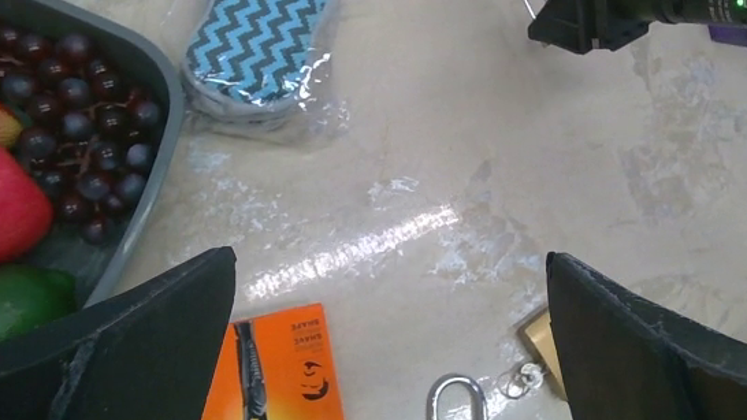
| end effector to the padlock located at <480, 408> axial | 59 millimeters |
| the padlock located at <480, 408> left/right of gripper | right |
